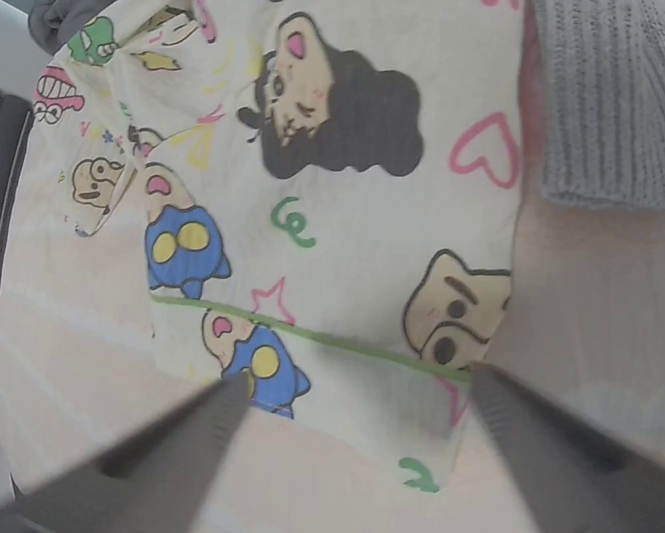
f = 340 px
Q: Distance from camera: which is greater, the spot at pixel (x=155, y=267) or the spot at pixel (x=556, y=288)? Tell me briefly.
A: It would be the spot at pixel (x=155, y=267).
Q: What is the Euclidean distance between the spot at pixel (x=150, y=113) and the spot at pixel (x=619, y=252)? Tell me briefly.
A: Around 17.7cm, point to point.
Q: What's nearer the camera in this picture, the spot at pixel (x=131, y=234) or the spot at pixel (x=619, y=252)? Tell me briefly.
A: The spot at pixel (x=619, y=252), by the look of it.
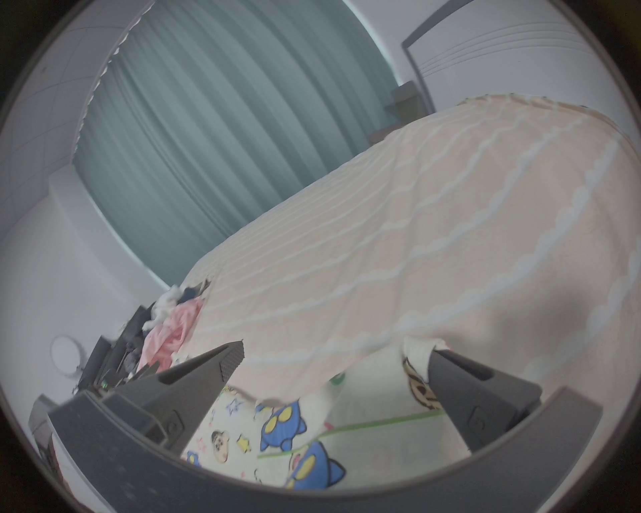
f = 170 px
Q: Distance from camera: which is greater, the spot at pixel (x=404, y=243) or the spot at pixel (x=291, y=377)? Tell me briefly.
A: It would be the spot at pixel (x=404, y=243).
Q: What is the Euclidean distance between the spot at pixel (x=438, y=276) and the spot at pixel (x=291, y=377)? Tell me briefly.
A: Around 19.2cm, point to point.
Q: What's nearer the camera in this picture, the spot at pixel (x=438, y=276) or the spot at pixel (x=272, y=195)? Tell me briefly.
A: The spot at pixel (x=438, y=276), by the look of it.
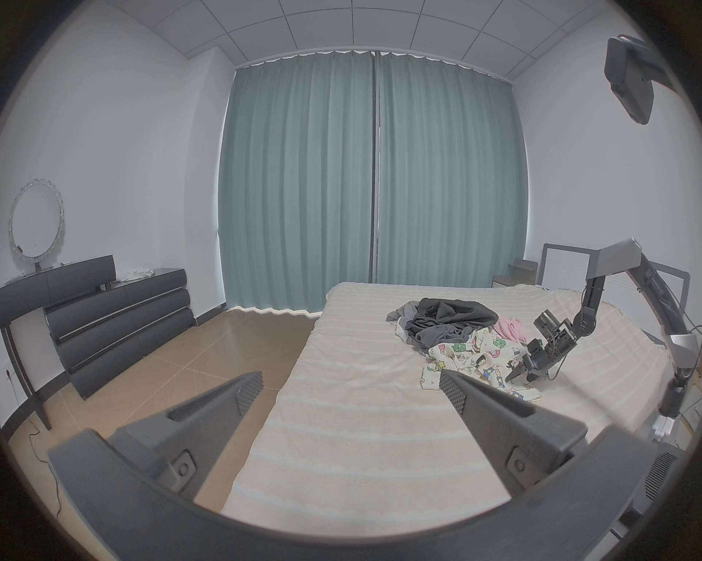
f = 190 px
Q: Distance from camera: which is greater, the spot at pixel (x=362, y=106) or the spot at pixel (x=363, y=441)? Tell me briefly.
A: It would be the spot at pixel (x=362, y=106).
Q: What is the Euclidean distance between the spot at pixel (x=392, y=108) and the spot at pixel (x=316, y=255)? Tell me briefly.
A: Around 161.9cm, point to point.
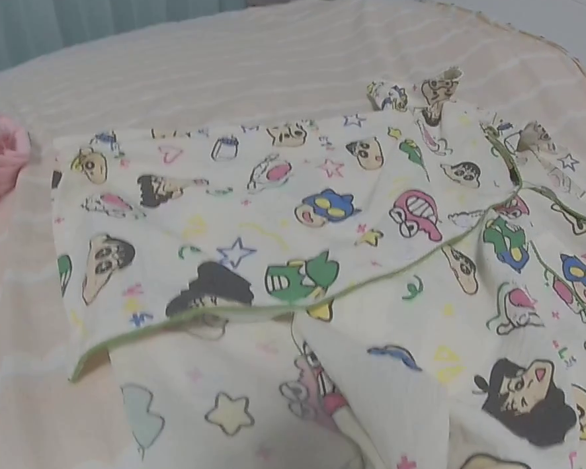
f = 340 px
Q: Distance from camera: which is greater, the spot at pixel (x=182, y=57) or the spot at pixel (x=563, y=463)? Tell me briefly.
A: It would be the spot at pixel (x=182, y=57).
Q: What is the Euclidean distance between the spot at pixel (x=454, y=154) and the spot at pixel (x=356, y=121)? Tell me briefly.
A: Around 11.3cm, point to point.
